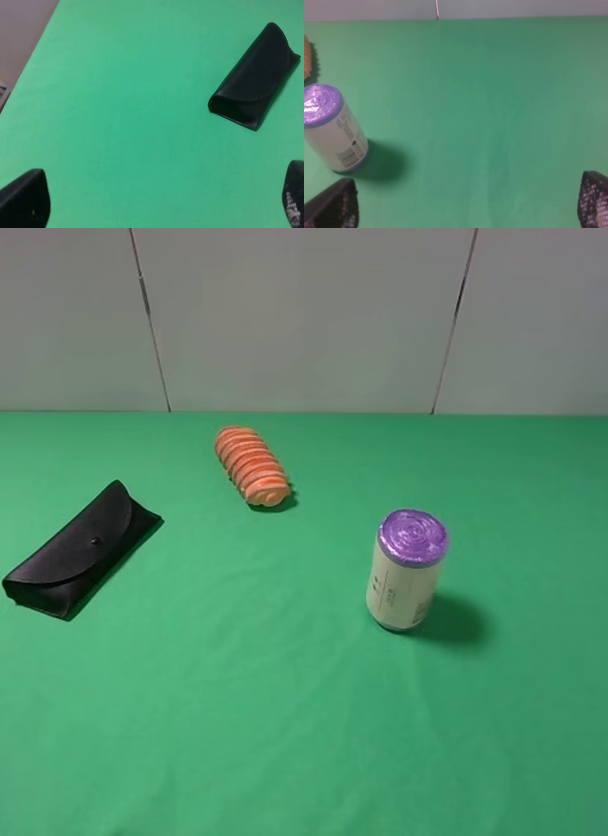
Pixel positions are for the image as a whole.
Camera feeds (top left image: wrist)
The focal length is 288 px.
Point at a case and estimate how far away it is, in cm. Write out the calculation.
Position in the image: (254, 79)
Opposite edges: (229, 120), (287, 42)
Apparent size = sqrt((287 - 229)**2 + (120 - 42)**2) = 97 px
Physical size ~ 14.9 cm
Distance = focal length * physical size / apparent size = 288 * 14.9 / 97 = 44.2 cm
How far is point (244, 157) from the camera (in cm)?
38.4
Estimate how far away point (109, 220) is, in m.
0.343
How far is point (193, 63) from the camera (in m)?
0.480
